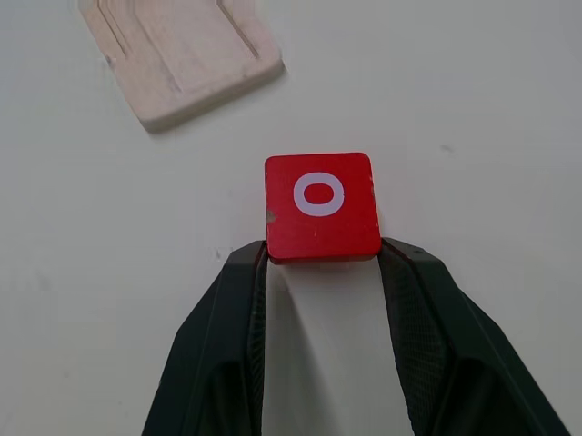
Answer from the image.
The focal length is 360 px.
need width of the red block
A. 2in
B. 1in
B.
